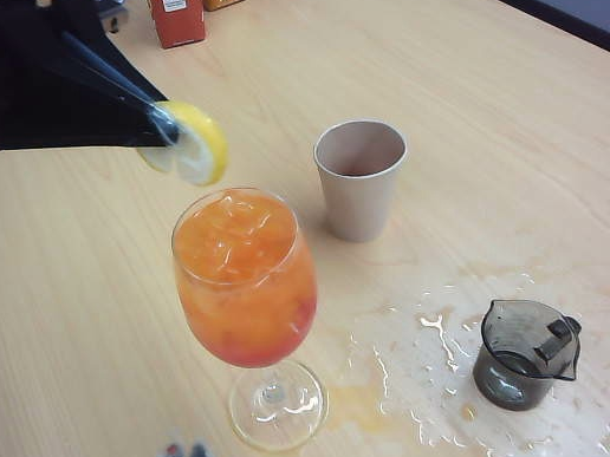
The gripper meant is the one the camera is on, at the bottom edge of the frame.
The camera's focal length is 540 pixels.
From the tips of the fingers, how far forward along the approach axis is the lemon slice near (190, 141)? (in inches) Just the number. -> 6.5
